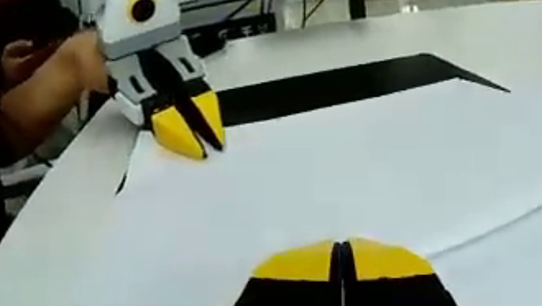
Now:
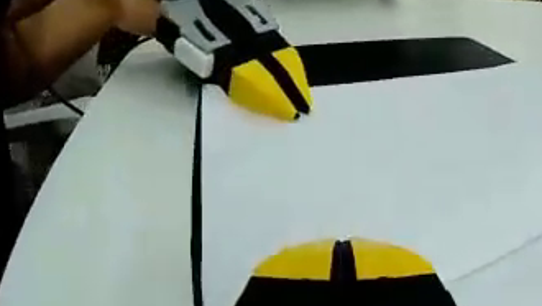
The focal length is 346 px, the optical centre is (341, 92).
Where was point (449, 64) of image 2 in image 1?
[396, 85]
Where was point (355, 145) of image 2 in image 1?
[259, 181]
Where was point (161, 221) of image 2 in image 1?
[89, 252]
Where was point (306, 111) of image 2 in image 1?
[220, 148]
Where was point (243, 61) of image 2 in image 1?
[163, 109]
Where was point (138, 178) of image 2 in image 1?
[82, 219]
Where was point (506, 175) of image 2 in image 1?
[407, 200]
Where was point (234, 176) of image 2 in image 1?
[148, 215]
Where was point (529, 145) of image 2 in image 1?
[450, 163]
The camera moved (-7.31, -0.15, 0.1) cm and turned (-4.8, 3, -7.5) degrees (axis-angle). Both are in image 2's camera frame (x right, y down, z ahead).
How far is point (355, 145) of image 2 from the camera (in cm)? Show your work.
In image 1: (259, 181)
Lens distortion: small
Corrected for the turn = (259, 181) rotated by (4.8, -3, 7.5) degrees = (232, 139)
Parallax in x = 232 - 355 = -123 px
Pixels from centre = 232 - 341 = -109 px
Depth = (focal length × move right - pixels from centre × move ahead) / parallax = (346 × (-7.31) - (-109) × 0.1) / (-123) = (-2529.26 - (-10.9)) / (-123) = -2518.36 / (-123) = 20.5 cm
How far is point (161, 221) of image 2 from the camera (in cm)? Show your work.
In image 1: (89, 252)
Lens distortion: too large to triangulate
Estimated depth ≈ 13.5 cm
